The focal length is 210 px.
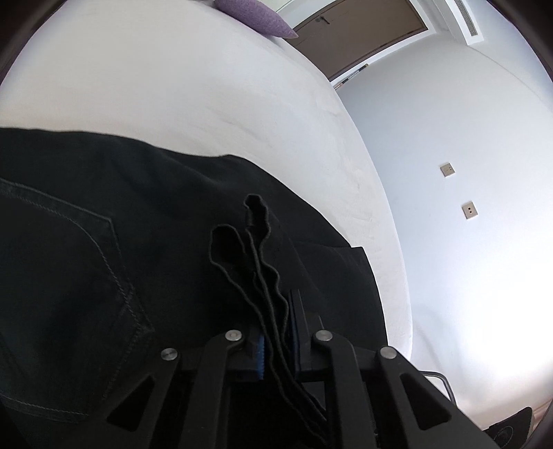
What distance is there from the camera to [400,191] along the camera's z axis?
128.4 centimetres

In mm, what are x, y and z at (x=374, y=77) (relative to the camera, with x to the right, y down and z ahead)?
(1139, -1892, 1757)

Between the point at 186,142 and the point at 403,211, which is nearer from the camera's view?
the point at 186,142

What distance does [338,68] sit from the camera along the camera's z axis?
6.618 feet

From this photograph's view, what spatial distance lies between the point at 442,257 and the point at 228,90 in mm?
1317

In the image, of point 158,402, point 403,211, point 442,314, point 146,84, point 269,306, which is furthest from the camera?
point 403,211

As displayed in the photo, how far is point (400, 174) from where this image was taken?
1313 mm

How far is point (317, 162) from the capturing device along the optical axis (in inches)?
13.03

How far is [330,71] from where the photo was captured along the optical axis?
6.787ft

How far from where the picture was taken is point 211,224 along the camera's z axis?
139 mm

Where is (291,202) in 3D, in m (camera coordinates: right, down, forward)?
(0.014, -0.036, 0.206)

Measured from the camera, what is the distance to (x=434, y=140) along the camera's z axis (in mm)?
1130

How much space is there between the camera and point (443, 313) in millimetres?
894

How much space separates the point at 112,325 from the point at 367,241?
1.214 feet

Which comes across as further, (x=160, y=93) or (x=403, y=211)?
(x=403, y=211)

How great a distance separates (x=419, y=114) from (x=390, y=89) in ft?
1.919

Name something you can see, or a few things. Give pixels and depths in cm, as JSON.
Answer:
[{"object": "white bed", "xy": [173, 86], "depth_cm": 17.0}]

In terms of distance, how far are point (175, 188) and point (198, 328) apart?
9.2 centimetres
